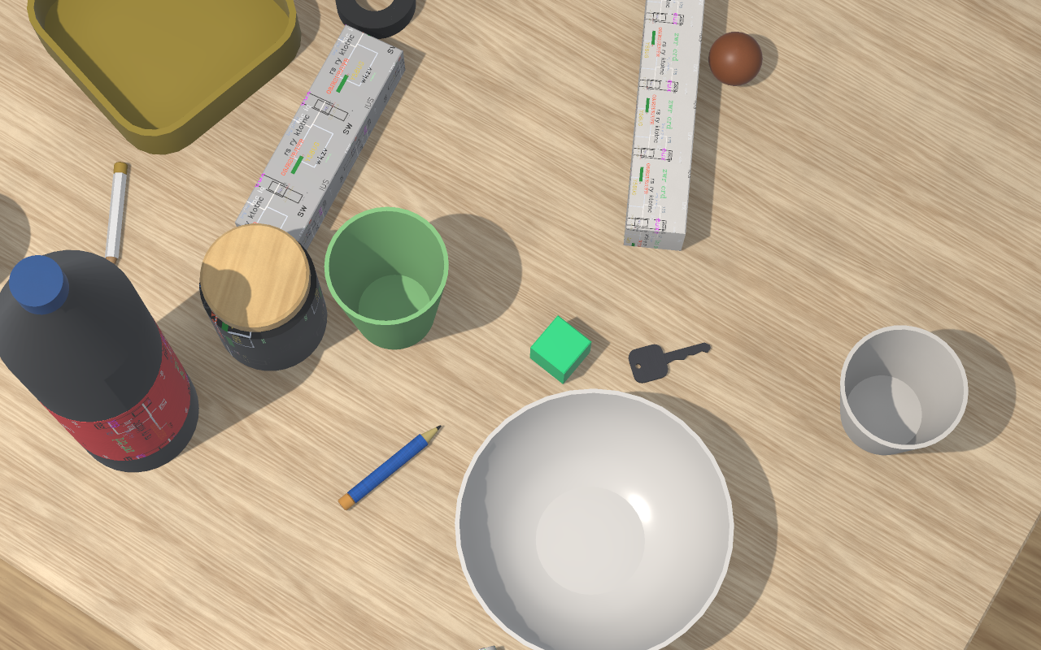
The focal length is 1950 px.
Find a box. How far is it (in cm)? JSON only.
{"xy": [664, 124], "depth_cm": 140.4}
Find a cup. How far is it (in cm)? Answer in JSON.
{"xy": [901, 390], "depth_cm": 138.9}
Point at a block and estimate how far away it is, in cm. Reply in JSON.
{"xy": [560, 349], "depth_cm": 136.7}
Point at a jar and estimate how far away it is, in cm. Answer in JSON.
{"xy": [263, 296], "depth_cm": 129.4}
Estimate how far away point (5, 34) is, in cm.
146.3
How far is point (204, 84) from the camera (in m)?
1.450
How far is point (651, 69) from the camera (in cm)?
141.6
